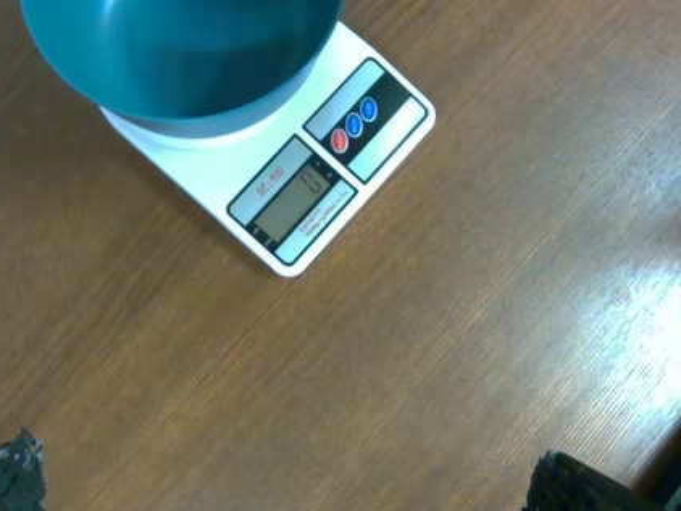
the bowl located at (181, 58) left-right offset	left 70 millimeters
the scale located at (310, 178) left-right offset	right 11 millimeters
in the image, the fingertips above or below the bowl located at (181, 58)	below
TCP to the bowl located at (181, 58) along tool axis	284 millimeters
